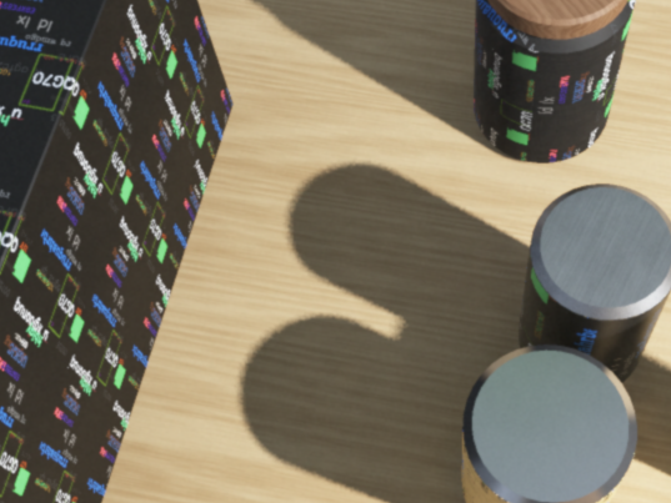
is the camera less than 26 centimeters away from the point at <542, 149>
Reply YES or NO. NO.
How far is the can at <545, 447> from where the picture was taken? 47.8 centimeters.
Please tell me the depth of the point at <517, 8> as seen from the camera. 53.5 centimeters.
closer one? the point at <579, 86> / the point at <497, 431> The point at <497, 431>.
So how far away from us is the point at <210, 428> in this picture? 61.1 centimeters.
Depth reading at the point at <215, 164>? 67.5 centimeters.
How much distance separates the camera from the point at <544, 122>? 60.7 centimeters.
